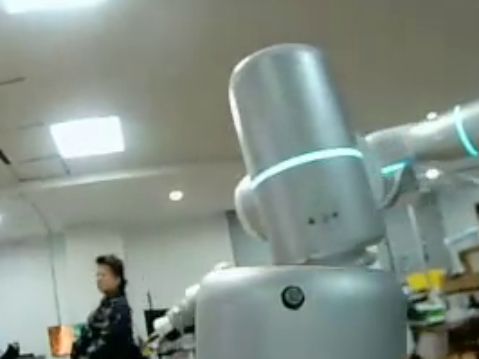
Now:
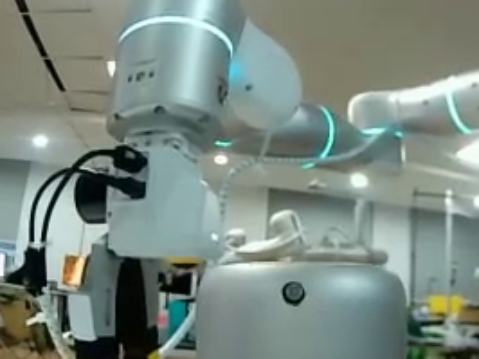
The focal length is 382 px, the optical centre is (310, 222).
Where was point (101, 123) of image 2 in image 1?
[53, 187]
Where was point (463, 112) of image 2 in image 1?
[474, 140]
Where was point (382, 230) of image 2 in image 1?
hidden
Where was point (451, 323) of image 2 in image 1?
[435, 297]
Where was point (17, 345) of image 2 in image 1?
out of view
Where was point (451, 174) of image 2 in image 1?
hidden
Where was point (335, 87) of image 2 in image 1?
hidden
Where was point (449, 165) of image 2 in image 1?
hidden
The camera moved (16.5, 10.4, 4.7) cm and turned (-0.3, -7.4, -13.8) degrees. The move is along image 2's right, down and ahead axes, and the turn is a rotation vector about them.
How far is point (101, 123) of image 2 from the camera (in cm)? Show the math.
Match in image 1: (53, 187)
Lens distortion: too large to triangulate
Estimated depth ≈ 349.0 cm
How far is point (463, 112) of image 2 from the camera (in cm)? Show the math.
Match in image 1: (474, 140)
Lens distortion: too large to triangulate
Estimated depth ≈ 54.9 cm
